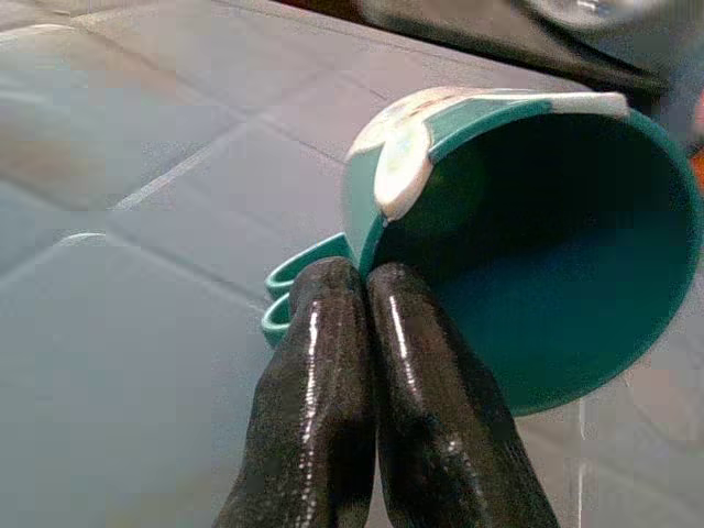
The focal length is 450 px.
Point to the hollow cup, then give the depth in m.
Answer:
(557,264), 0.144 m

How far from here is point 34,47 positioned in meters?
0.221

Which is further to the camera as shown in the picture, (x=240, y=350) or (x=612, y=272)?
(x=240, y=350)

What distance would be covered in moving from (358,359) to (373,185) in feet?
0.152

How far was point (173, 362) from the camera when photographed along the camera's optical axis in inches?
5.84

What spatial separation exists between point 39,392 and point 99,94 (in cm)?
15.1

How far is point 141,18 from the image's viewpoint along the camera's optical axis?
27.1cm

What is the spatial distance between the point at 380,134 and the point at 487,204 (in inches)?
2.55

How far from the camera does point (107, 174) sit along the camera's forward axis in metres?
0.187

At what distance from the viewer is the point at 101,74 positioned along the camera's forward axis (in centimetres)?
22.7

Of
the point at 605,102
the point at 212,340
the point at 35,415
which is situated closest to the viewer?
the point at 605,102

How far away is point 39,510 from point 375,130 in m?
0.131

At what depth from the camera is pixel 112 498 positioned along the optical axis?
12.0 centimetres

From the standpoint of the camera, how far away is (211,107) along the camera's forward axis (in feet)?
0.787

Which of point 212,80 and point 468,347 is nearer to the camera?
point 468,347

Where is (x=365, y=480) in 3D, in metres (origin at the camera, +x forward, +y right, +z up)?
(0.062, 0.002, -0.030)

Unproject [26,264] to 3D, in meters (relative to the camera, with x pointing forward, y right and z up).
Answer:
(0.151, -0.109, -0.002)

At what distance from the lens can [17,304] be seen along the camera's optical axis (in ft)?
0.462
